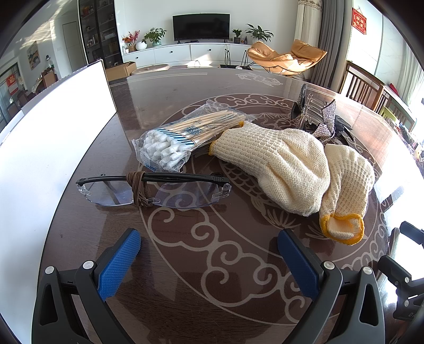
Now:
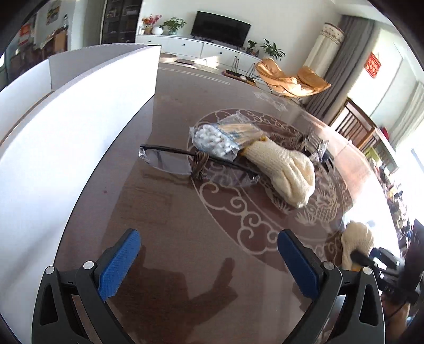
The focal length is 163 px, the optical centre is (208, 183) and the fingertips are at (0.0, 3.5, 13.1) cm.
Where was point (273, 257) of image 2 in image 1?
[264, 306]
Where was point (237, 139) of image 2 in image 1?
[194, 136]
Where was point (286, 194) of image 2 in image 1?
[279, 201]
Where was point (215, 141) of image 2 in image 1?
[159, 149]
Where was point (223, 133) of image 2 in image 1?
[171, 134]
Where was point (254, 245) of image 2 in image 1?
[229, 294]
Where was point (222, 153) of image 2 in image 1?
[170, 162]
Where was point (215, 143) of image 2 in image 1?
[159, 151]
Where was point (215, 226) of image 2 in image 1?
[168, 272]
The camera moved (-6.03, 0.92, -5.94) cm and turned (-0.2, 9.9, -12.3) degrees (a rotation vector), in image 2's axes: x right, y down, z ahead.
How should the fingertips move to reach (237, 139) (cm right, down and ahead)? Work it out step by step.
Match in image 1: (194, 136)
Lens distortion: small
With the camera's turn undone = (194, 136) rotated by (0.2, -9.9, 12.3) degrees = (176, 129)
Parallax in x = 176 - 237 = -61 px
Pixels from centre = 176 - 208 = -32 px
Depth = (focal length · move right - pixels from centre · move ahead) / parallax = (163 · (-6.03) - (-32) · (-5.94)) / (-61) = (-982.89 - 190.08) / (-61) = -1172.97 / (-61) = 19.2 cm
Right of the camera ≈ 3.5 cm
Down from the camera ≈ -5.4 cm
Offset = (right, down, depth) - fingertips = (3.5, -5.4, 19.2) - (0.0, 3.5, 13.1) = (3.5, -8.9, 6.1) cm
Is that point where the fingertips would close? no
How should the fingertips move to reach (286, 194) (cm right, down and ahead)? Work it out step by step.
Match in image 1: (279, 201)
Lens distortion: small
With the camera's turn undone = (279, 201) rotated by (0.2, -9.9, 12.3) degrees = (243, 210)
Parallax in x = 243 - 286 = -43 px
Pixels from centre = 243 - 208 = 35 px
Depth = (focal length · move right - pixels from centre · move ahead) / parallax = (163 · (-6.03) - 35 · (-5.94)) / (-43) = (-982.89 - (-207.9)) / (-43) = -774.99 / (-43) = 18.0 cm
Right of the camera ≈ 9.4 cm
Down from the camera ≈ 1.3 cm
Offset = (right, down, depth) - fingertips = (9.4, 1.3, 18.0) - (0.0, 3.5, 13.1) = (9.4, -2.2, 4.9) cm
Is that point where the fingertips would close? no
